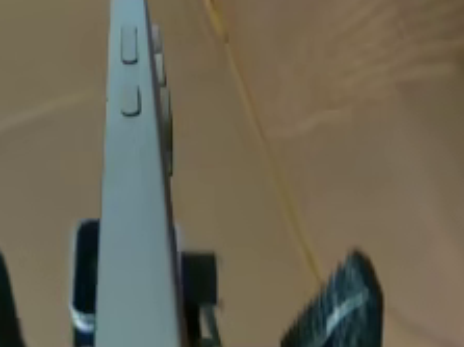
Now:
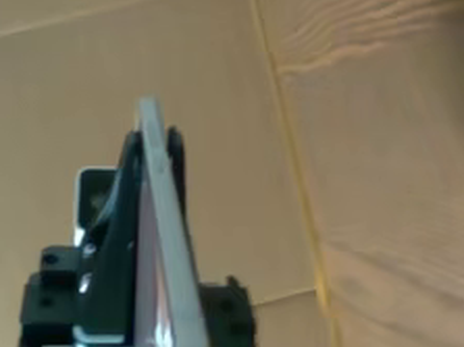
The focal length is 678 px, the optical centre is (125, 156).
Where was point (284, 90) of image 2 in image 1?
[274, 152]
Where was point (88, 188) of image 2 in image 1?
moved
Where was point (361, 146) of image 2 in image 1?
[350, 203]
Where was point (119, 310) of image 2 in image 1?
moved
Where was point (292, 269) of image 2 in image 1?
hidden
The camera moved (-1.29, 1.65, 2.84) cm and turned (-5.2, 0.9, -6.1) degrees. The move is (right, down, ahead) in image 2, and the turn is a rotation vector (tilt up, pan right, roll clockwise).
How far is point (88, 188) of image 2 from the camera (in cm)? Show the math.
In image 1: it moved, so can't triangulate
Estimated depth ≈ 36.1 cm
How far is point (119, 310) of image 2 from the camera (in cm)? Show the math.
In image 1: it moved, so can't triangulate
Estimated depth ≈ 25.7 cm
